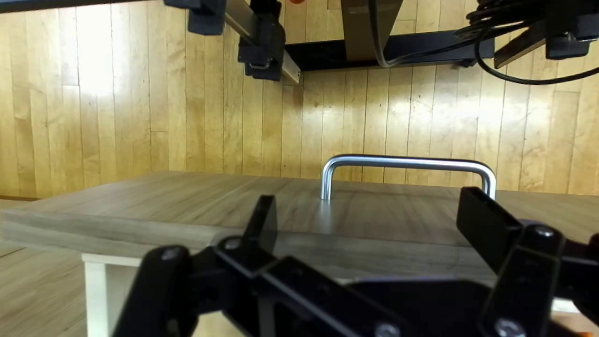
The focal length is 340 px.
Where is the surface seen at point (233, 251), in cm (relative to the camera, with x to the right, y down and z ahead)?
(-2.2, 2.7, 10.6)

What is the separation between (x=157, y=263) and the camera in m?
0.100

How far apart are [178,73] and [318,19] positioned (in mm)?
430

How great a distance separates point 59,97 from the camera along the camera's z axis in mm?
1064

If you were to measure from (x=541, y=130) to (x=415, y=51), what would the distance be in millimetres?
389

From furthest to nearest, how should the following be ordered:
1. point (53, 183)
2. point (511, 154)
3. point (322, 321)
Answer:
point (53, 183)
point (511, 154)
point (322, 321)

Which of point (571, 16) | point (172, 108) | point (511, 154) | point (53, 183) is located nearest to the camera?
point (571, 16)

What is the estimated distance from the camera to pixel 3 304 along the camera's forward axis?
46.4cm

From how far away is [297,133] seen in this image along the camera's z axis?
3.173ft

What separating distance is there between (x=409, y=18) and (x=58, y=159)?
3.725ft

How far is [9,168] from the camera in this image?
111.7cm

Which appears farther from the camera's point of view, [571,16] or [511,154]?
[511,154]

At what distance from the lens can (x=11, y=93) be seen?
1.087 metres

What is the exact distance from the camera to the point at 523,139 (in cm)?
88.2

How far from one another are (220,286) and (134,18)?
3.646 ft

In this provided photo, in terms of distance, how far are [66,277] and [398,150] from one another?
77.8 cm

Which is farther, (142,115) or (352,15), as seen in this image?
(142,115)

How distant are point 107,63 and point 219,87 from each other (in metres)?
0.359

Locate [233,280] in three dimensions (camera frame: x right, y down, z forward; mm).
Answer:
(-21, 36, 106)

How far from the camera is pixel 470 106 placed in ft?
2.938

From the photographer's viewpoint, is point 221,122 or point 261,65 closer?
point 261,65

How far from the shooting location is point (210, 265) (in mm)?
108

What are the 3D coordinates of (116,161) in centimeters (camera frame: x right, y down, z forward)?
(-57.6, -1.0, 105.7)
